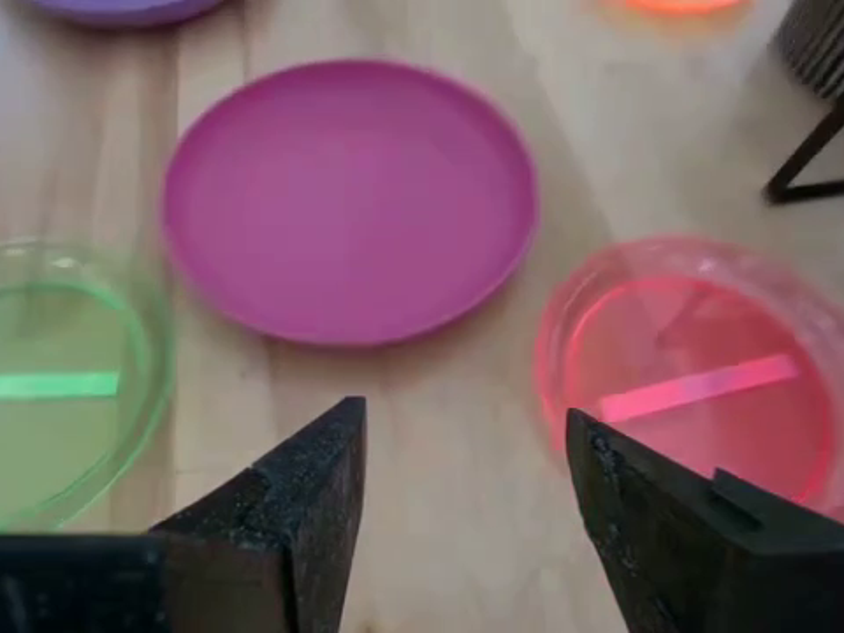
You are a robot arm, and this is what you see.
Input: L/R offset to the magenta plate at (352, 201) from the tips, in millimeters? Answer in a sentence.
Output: To be in line with the magenta plate at (352, 201), the fingertips should slide 39 millimeters to the left.
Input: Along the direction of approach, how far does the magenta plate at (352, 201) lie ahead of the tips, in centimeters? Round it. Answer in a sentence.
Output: In the pointing direction, the distance still to close between the jaws and the magenta plate at (352, 201) is 22 centimeters.
